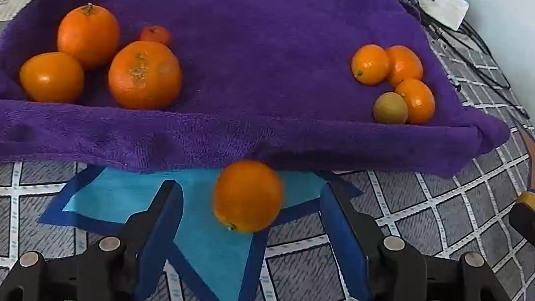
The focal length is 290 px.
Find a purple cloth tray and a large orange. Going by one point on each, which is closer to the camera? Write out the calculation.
Purple cloth tray: at (268, 30), depth: about 22.9 cm
Large orange: at (247, 203), depth: about 12.0 cm
Depths: 12.0 < 22.9
Closer: large orange
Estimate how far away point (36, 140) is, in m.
0.115
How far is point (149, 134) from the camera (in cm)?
12.3
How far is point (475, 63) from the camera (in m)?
0.339
